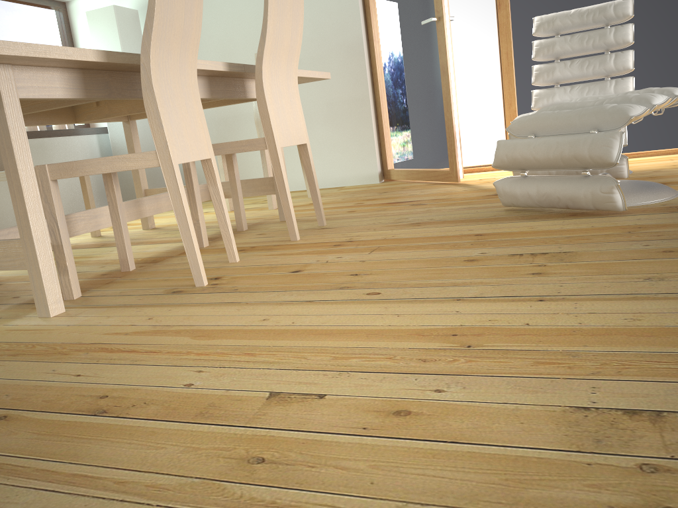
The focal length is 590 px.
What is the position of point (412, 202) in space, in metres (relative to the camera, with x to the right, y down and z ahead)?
(0.39, -0.18, 3.14)

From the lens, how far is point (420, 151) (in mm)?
4011

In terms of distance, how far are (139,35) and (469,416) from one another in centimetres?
455

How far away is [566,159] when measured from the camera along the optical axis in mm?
2196

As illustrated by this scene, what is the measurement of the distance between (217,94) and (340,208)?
103 cm

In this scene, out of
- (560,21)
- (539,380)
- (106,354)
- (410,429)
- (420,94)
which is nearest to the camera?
(410,429)

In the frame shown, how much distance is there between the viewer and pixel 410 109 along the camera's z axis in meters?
4.01

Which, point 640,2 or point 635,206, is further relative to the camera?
point 640,2

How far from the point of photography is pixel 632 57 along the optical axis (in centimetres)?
335

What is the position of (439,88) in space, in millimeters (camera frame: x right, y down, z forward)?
(632, -928, 3672)

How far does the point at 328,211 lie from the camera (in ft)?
10.5

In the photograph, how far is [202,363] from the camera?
3.91 ft

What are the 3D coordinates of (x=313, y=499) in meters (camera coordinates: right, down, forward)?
(-0.03, 0.31, 0.70)

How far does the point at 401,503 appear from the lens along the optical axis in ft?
2.22

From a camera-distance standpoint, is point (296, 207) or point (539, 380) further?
point (296, 207)

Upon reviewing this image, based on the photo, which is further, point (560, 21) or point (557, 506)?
point (560, 21)

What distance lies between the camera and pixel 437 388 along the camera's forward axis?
949mm

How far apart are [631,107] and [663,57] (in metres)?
2.03

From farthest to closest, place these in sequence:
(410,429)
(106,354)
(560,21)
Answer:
(560,21) → (106,354) → (410,429)

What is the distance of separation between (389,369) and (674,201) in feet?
5.71

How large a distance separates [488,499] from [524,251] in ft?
3.97

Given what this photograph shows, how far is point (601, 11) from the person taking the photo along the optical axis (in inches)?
135

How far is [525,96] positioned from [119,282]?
10.1ft
